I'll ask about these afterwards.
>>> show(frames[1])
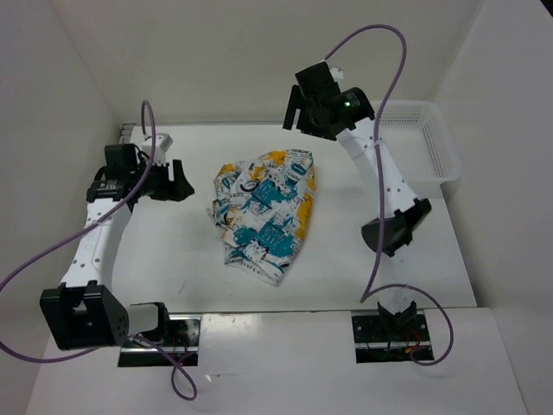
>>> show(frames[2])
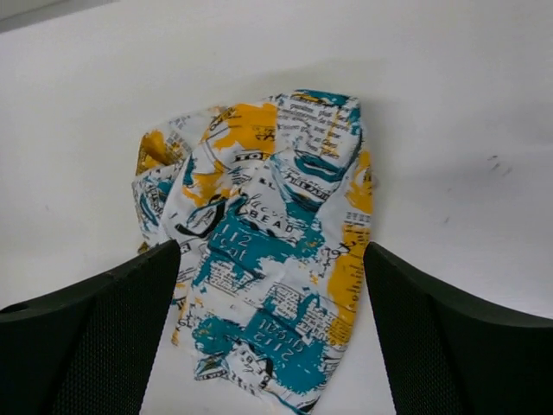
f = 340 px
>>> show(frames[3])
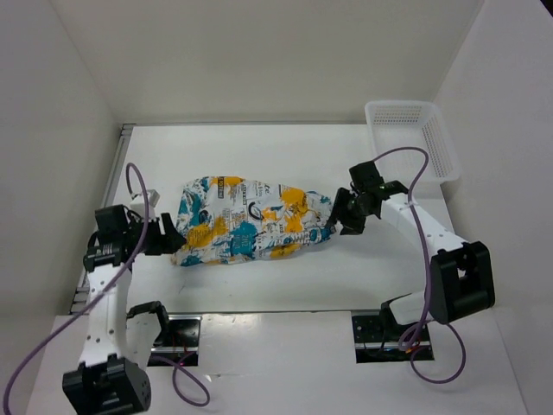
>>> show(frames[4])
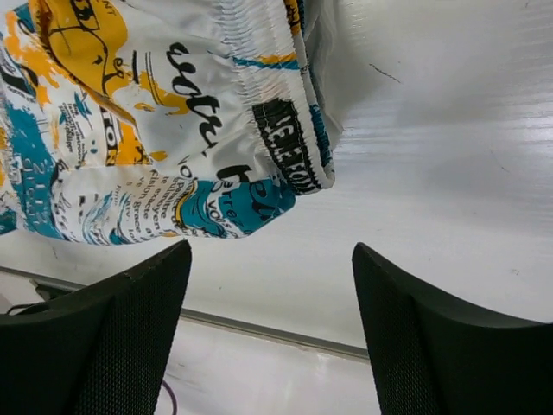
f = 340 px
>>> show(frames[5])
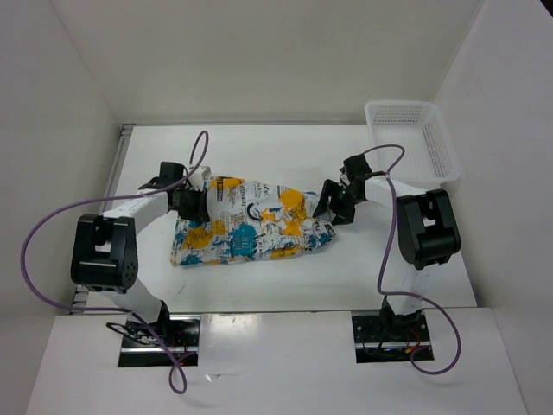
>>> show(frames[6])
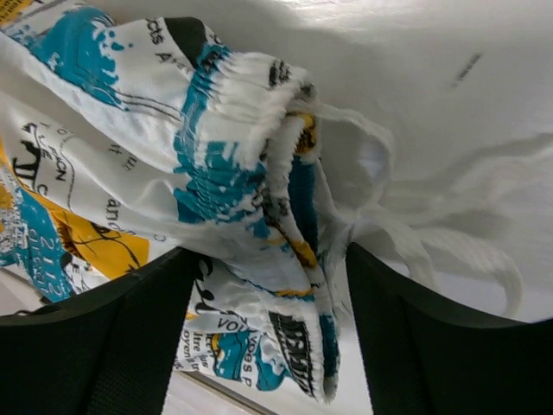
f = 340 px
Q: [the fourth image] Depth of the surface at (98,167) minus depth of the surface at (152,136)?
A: 88 mm.
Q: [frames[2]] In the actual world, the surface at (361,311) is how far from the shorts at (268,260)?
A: 145 mm.
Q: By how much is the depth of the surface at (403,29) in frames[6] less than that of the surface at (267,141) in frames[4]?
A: 59 mm.
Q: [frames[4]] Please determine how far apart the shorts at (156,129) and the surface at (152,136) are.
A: 4 mm.
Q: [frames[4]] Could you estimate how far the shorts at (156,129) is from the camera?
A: 151 mm.
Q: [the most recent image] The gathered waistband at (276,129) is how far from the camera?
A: 87 mm.
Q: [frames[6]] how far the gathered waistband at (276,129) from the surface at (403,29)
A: 43 mm.
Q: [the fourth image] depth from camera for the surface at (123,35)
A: 142 mm.
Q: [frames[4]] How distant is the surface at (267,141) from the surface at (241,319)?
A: 272 mm.
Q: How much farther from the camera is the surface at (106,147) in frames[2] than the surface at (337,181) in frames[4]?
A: 285 mm.
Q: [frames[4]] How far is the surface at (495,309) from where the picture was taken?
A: 224 mm.
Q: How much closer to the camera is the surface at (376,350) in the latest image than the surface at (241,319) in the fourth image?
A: 271 mm.
